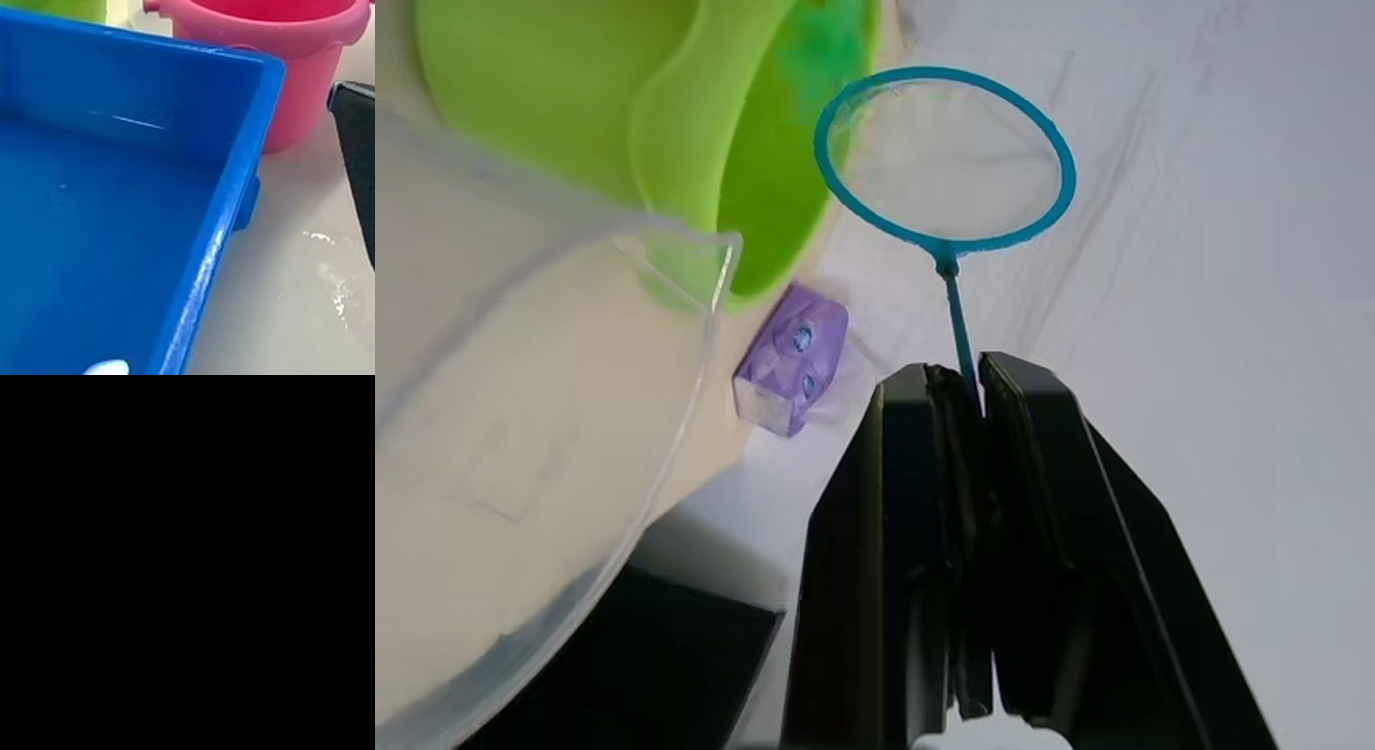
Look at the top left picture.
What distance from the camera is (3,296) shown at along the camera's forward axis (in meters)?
0.25

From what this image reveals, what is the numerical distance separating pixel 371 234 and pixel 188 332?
0.10m

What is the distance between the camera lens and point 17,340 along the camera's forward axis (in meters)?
0.23

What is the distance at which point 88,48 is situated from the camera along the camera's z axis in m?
0.31

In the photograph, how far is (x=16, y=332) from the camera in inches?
9.23

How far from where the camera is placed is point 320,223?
0.31m

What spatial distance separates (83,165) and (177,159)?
0.05 m

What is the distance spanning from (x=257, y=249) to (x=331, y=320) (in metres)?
0.05

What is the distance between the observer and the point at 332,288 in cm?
28.3

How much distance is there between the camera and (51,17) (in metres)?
0.31

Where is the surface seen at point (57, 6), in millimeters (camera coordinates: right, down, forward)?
(-78, -109, 349)

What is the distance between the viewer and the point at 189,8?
0.30 m

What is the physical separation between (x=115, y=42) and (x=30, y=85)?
6.3 cm

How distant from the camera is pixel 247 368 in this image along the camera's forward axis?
0.810 feet

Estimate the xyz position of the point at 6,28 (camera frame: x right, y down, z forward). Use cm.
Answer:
(-9.8, -8.6, 31.3)

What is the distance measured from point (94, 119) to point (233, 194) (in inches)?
5.28

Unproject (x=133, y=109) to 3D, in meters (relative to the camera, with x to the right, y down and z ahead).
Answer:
(-0.030, -0.041, 0.318)

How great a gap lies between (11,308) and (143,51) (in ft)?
0.46
